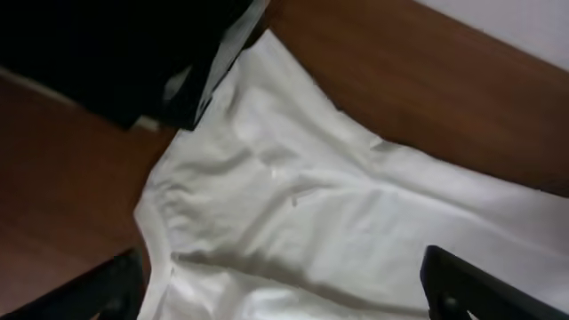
Any idea how far pixel [147, 242] is from the black garment at [89, 44]? Answer in cm. Digits only.

18

Tell me the distance from the viewpoint to the black garment at [89, 44]. Answer in cm. Digits only.

24

Guess how far pixel [463, 189] is from the lens. Answer in cm. Digits only.

32

What's the camera-distance offset of pixel [313, 25] beyond pixel [172, 301]? Answer in cm. Digits only.

8

How far is pixel [463, 189] away from pixel [313, 25]? Answer in cm. Digits only.

26

